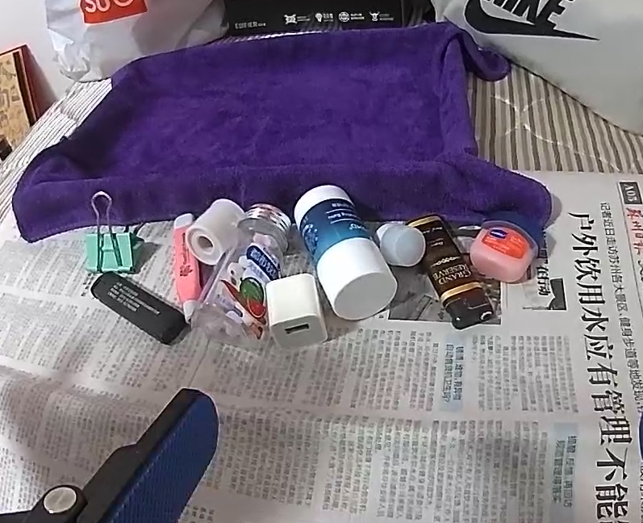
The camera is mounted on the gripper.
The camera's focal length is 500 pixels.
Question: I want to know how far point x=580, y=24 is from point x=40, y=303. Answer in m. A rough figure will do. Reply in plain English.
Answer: Looks like 0.45 m.

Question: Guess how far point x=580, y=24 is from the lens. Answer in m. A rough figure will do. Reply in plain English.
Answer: Estimated at 0.31 m.

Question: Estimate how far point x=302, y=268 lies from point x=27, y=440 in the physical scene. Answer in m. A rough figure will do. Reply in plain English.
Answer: Approximately 0.20 m.

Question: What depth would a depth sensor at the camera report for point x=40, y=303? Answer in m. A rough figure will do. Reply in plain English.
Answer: About 0.32 m.

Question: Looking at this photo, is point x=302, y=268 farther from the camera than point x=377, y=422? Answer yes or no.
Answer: Yes

